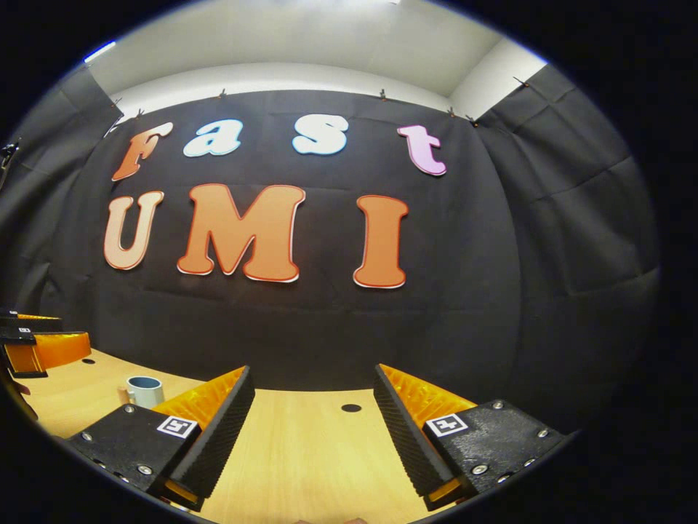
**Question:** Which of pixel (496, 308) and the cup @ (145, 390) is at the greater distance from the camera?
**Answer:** pixel (496, 308)

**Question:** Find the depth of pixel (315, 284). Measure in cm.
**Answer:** Roughly 59.6 cm from the viewpoint.

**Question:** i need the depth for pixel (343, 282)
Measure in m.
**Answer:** The camera is 0.615 m from pixel (343, 282).

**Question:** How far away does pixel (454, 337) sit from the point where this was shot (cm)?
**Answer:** Roughly 67.1 cm from the viewpoint.

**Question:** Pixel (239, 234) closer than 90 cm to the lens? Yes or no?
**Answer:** Yes

